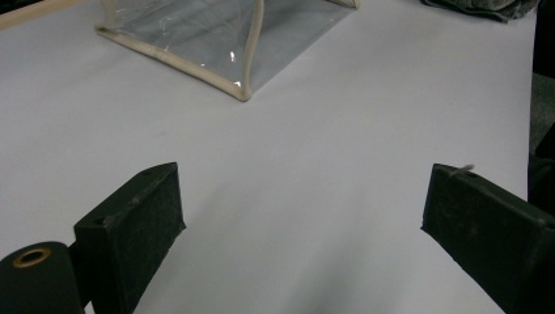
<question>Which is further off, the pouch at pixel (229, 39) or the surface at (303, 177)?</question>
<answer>the pouch at pixel (229, 39)</answer>
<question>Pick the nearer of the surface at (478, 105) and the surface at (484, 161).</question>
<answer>the surface at (484, 161)</answer>
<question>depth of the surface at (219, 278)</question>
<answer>6.2 inches</answer>
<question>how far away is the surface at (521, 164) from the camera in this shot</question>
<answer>8.7 inches</answer>
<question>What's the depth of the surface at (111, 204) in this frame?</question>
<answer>2.7 inches</answer>
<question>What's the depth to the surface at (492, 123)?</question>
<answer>9.9 inches</answer>
